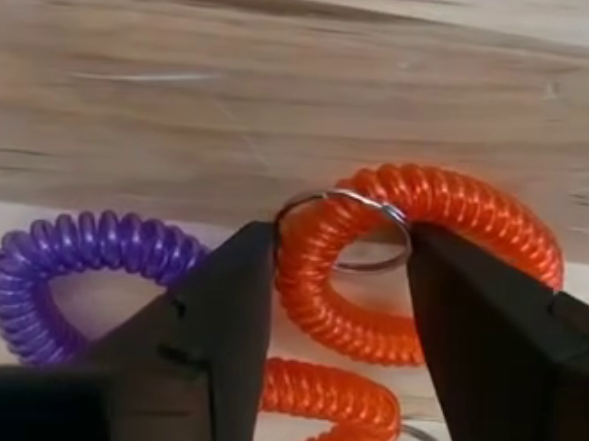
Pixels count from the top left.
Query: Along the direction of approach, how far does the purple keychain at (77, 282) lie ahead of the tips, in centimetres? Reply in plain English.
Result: Ignoring sideways offset, the purple keychain at (77, 282) is ahead of the fingertips along the gripper's axis by 0.6 centimetres.
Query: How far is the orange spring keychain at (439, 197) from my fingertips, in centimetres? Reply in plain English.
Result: Measured from the fingertips, the orange spring keychain at (439, 197) is 2.0 centimetres away.
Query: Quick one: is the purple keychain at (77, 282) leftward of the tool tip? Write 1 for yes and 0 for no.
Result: 1
